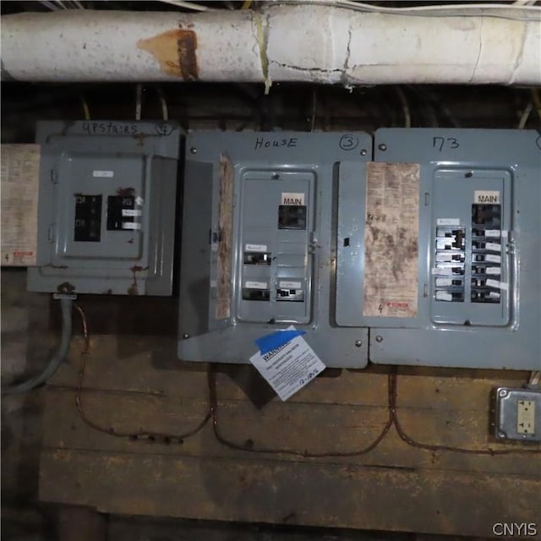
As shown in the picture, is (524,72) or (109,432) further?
(109,432)

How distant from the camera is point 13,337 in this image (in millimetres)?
1427

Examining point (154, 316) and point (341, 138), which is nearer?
point (341, 138)

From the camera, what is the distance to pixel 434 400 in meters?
1.29

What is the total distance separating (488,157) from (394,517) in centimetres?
102

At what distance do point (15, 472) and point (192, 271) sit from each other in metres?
0.92

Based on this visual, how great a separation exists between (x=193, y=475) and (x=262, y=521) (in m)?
0.24

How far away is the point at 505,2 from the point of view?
1.06 metres

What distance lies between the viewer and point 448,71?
3.46ft

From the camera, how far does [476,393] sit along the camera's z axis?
1.29 meters

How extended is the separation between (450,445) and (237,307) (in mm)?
735

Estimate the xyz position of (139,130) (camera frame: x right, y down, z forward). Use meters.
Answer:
(-0.35, -0.38, 1.21)

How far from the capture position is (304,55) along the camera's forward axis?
1.03m

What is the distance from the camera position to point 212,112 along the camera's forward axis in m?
1.42

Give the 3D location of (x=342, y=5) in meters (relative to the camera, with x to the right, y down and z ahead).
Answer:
(0.17, -0.61, 1.02)

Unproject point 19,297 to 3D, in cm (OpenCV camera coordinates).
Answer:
(-80, 9, 144)

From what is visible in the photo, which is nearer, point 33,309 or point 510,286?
point 510,286

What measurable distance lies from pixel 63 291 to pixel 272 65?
2.58ft

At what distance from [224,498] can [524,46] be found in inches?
55.5

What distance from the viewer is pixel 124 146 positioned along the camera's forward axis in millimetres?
1205

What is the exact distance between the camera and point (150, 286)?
1188mm
